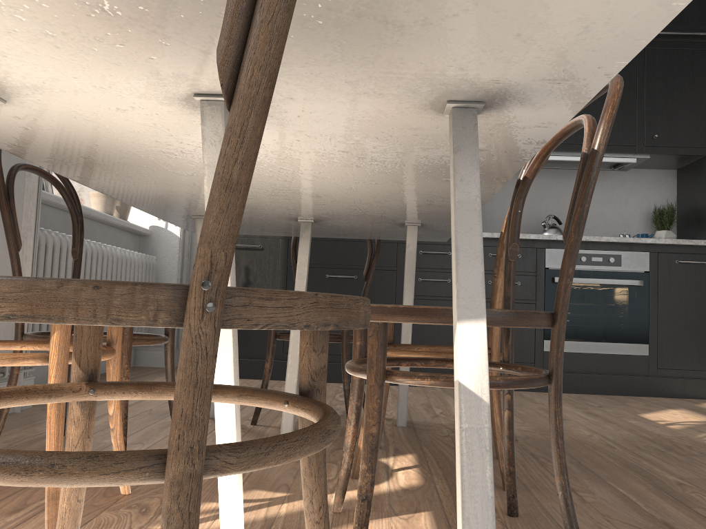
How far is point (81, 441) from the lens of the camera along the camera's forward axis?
733 mm

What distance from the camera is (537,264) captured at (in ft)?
12.2

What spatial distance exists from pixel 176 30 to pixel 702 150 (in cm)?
408

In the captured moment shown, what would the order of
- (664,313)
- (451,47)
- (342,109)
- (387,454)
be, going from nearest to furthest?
(451,47)
(342,109)
(387,454)
(664,313)

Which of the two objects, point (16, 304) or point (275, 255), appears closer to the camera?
point (16, 304)

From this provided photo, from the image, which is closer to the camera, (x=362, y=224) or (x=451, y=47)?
(x=451, y=47)

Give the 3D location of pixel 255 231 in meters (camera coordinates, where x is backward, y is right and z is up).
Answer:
(-2.50, -0.40, 0.16)

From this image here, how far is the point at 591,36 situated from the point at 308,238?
4.94 feet

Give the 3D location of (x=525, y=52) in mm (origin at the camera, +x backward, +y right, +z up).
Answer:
(-720, 203, 257)

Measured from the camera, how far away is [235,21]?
38cm

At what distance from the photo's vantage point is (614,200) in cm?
434

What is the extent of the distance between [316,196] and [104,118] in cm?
72

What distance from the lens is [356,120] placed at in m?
1.00

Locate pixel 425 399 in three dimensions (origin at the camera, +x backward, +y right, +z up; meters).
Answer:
(-3.13, 0.37, -0.67)

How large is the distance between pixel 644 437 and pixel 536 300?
1444 millimetres

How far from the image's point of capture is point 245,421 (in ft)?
7.70

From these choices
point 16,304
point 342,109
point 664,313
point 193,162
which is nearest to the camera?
point 16,304

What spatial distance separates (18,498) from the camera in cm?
134

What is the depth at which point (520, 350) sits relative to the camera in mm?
3688

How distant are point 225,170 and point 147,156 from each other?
3.30 feet

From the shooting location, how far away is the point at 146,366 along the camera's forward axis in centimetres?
421

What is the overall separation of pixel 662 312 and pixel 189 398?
3834mm

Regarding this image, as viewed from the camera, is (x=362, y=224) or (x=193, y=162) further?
(x=362, y=224)
